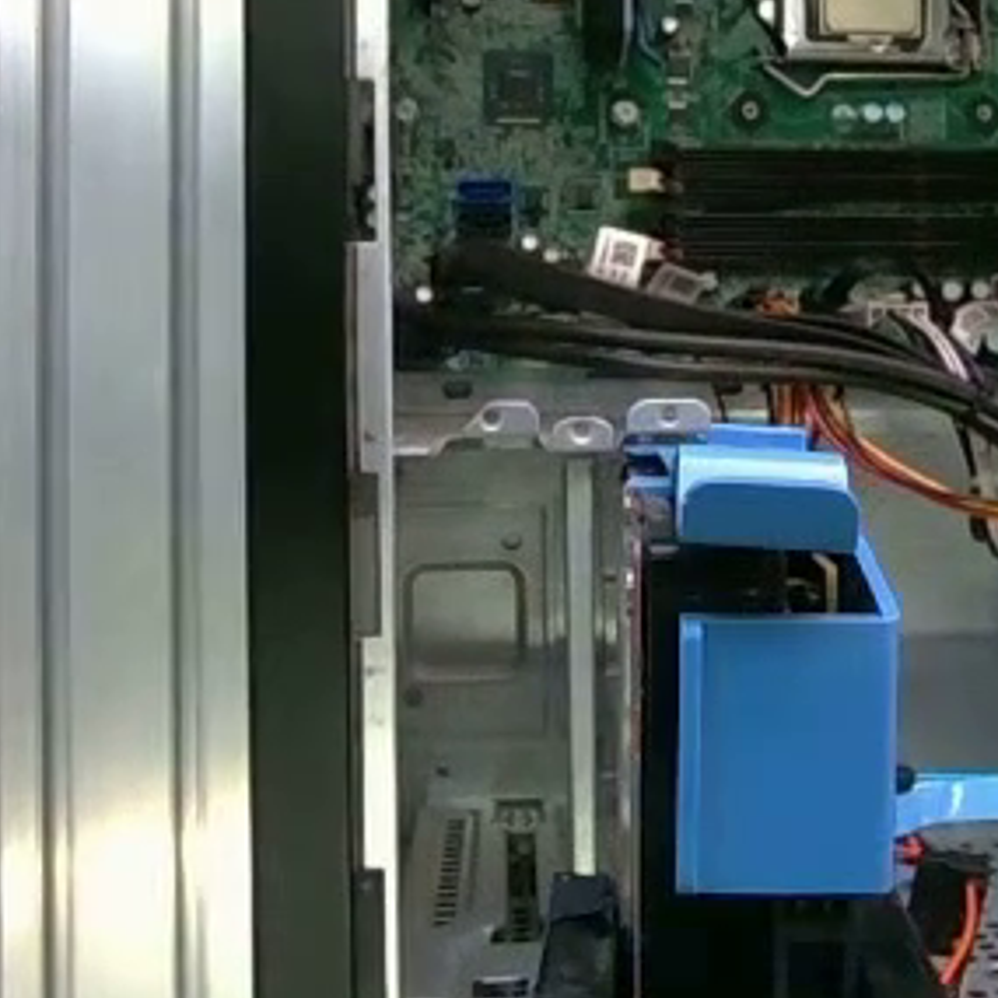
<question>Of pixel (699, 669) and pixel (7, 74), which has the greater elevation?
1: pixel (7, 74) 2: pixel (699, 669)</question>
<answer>2</answer>
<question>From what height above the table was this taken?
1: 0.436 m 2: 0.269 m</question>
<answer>1</answer>
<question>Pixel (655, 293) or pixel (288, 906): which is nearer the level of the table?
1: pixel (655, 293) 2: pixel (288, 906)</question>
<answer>1</answer>
